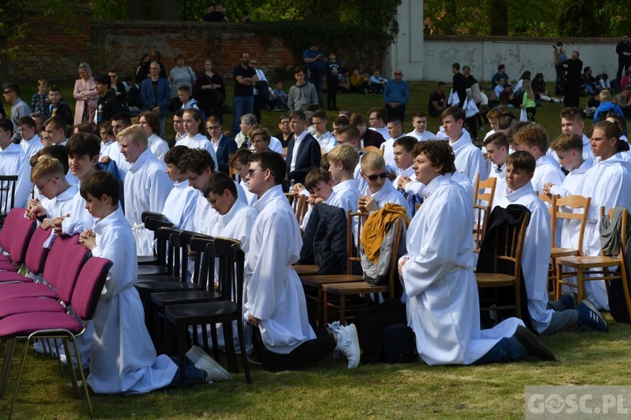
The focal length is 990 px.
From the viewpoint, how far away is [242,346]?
23.1 feet

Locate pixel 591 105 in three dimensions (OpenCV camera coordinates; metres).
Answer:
(8.89, -3.38, 31.70)

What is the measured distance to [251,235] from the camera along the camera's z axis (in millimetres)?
7566

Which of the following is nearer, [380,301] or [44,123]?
[380,301]

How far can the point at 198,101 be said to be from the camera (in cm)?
2173

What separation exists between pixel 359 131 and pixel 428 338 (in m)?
6.67

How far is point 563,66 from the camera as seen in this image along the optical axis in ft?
103

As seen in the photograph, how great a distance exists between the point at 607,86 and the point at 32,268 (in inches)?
1257

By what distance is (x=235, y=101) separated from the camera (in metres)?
22.0

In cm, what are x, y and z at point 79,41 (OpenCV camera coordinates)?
(-689, -493, 2878)

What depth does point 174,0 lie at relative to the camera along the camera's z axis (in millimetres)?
31641

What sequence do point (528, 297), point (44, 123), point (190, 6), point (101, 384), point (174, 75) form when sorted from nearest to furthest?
point (101, 384), point (528, 297), point (44, 123), point (174, 75), point (190, 6)

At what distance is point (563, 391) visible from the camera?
6.62 metres

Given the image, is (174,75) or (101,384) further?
(174,75)

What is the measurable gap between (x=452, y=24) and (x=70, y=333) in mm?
37673

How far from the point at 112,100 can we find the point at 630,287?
10.8 metres

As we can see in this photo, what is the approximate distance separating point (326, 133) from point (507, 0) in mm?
27715

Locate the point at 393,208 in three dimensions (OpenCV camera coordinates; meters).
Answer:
(0.64, -0.01, 8.01)

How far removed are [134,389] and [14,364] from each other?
1.47 meters

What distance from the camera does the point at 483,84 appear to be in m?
35.4

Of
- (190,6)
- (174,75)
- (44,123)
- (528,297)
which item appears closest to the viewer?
(528,297)

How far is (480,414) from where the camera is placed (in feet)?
20.4

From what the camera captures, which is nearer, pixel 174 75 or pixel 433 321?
pixel 433 321
